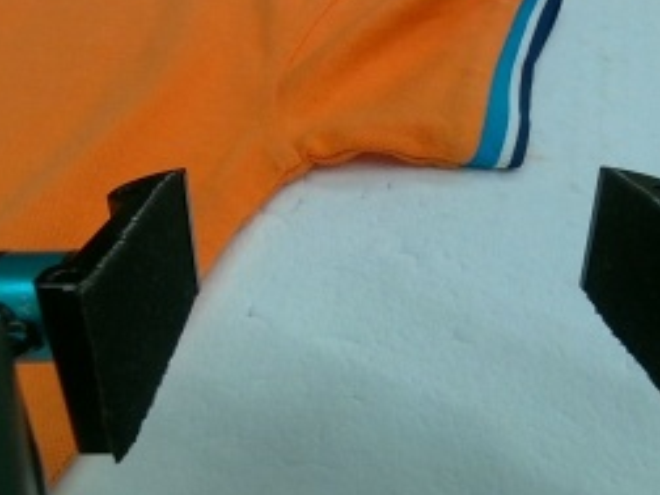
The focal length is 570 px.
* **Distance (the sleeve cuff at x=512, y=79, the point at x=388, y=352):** 0.132 m
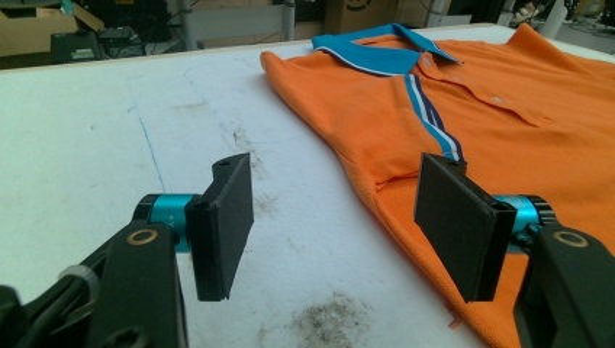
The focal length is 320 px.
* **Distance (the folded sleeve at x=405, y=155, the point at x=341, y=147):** 0.042 m
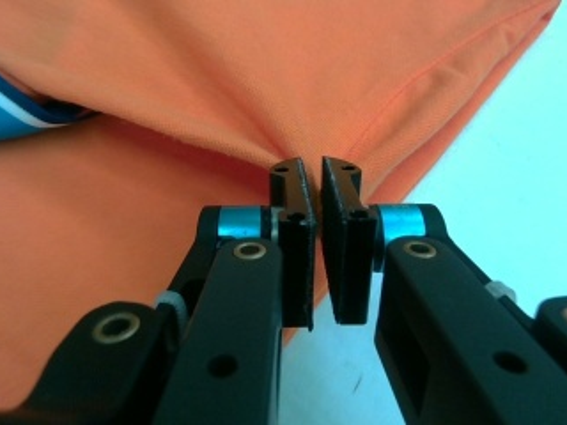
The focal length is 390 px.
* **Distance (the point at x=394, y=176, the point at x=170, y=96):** 0.093 m
